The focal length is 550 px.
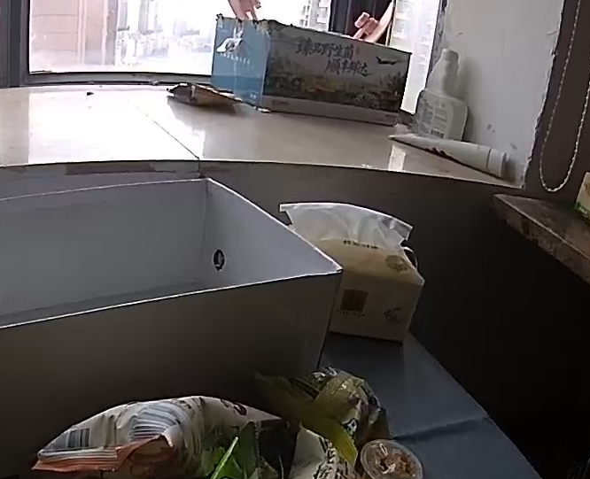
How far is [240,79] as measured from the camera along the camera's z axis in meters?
0.970

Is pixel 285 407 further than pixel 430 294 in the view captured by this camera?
No

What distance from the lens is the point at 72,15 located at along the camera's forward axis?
3.118 feet

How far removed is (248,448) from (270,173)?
0.399 metres

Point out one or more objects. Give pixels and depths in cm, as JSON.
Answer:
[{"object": "empty white box", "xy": [117, 312], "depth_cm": 30.1}]

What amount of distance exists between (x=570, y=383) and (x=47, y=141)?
4.318 ft

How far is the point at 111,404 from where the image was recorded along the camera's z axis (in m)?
0.324

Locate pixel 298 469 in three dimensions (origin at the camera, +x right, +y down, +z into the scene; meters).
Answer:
(0.006, 0.140, 0.316)

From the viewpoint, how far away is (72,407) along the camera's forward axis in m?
0.307

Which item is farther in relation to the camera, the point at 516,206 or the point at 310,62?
the point at 310,62

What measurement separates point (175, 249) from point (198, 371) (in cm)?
20.8

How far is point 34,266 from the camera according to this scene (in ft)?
1.499

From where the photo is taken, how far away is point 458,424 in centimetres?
46.2

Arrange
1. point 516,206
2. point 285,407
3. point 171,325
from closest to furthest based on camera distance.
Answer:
point 171,325 < point 285,407 < point 516,206

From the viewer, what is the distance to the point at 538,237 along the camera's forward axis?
730 millimetres

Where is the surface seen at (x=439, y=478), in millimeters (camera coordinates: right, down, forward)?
(122, 179, 392)

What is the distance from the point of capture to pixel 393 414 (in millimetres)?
454

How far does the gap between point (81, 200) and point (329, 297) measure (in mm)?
238
